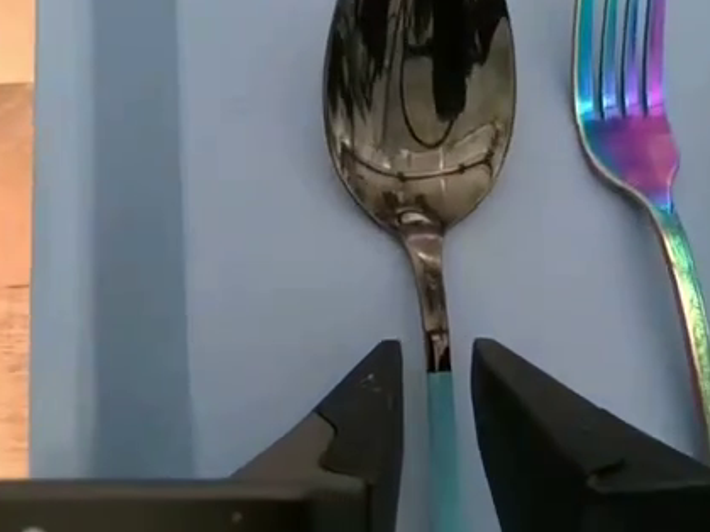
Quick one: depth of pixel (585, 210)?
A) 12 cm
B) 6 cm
A)
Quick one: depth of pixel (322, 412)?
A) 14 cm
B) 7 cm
B)
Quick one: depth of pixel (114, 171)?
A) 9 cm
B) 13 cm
A)
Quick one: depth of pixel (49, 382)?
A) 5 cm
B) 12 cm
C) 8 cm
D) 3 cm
C)
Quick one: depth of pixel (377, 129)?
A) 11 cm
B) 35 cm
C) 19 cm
A)
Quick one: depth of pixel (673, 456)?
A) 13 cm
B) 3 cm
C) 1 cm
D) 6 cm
D)
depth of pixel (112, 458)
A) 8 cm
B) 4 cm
A)
